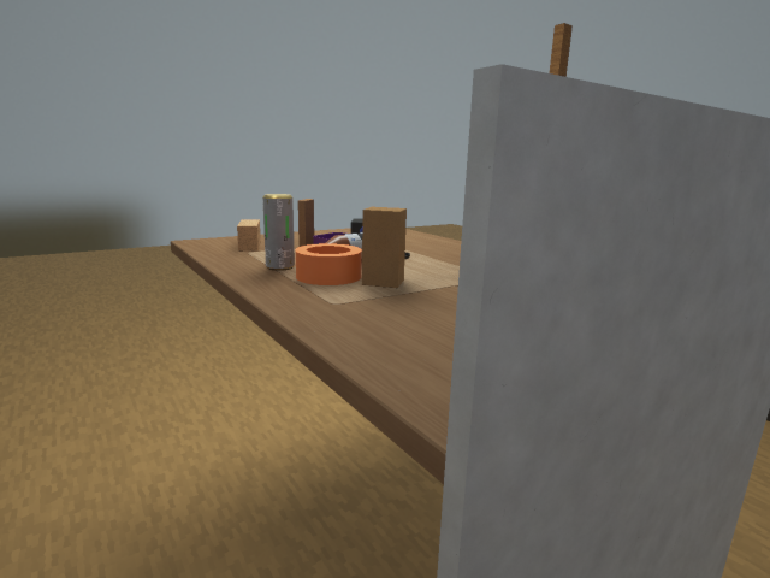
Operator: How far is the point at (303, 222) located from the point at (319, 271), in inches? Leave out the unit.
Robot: 13
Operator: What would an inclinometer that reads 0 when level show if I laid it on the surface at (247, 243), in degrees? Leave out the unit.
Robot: 90
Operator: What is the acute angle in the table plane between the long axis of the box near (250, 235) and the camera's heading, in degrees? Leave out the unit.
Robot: 12
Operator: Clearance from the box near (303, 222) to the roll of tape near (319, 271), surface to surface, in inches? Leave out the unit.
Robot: 9
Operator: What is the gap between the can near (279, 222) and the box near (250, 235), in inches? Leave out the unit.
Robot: 6
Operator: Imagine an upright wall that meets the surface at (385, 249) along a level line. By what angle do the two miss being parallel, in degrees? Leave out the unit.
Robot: 0
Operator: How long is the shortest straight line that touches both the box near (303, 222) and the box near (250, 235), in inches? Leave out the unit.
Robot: 3
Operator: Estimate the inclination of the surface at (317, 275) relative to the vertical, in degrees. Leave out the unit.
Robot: 0
